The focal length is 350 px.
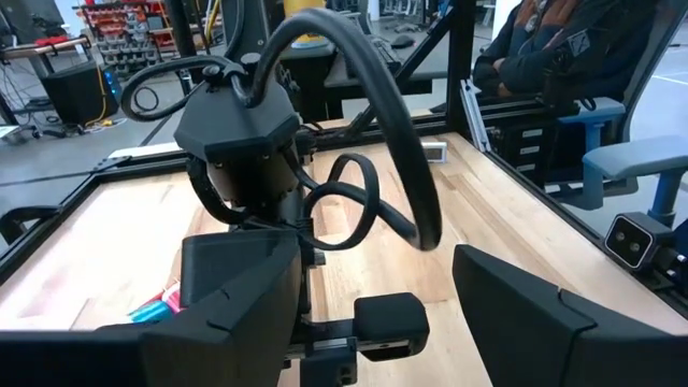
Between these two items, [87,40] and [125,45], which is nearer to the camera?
[87,40]

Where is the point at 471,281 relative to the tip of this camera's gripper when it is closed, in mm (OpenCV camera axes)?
(23, 3, -17)

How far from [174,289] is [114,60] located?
5.565 meters

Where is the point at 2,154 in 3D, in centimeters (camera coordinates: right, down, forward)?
(-334.2, -41.6, 334.6)

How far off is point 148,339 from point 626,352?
0.062 meters

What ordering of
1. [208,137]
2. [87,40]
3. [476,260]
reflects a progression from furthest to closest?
[87,40], [208,137], [476,260]

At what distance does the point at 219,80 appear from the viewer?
195 millimetres

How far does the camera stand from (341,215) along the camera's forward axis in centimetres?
50.5

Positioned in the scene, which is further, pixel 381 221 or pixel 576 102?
pixel 576 102

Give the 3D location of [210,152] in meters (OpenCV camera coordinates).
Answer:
(-0.068, -0.022, 0.173)

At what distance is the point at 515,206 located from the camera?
19.05 inches

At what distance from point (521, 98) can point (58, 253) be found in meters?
0.909

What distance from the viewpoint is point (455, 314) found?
338 mm

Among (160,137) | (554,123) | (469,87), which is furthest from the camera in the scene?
(160,137)

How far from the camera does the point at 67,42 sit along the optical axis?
13.132 ft

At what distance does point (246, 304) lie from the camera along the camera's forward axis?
0.218 feet

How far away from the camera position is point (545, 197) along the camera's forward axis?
1.604ft

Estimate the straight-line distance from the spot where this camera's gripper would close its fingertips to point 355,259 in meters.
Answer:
0.316

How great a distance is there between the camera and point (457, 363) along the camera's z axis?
0.965ft

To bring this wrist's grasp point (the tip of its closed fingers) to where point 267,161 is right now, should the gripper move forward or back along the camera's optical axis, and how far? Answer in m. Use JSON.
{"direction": "forward", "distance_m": 0.077}

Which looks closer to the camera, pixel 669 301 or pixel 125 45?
pixel 669 301

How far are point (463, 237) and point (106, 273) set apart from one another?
454 millimetres

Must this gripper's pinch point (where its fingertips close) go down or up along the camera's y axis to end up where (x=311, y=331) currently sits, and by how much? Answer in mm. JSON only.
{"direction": "down", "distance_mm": 56}

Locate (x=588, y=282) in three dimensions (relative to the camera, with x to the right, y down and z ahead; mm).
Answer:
(250, 88, 358)

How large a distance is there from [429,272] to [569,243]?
0.574 feet

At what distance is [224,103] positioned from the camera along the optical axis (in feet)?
0.609

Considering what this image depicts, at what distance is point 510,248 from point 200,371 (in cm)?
42.3
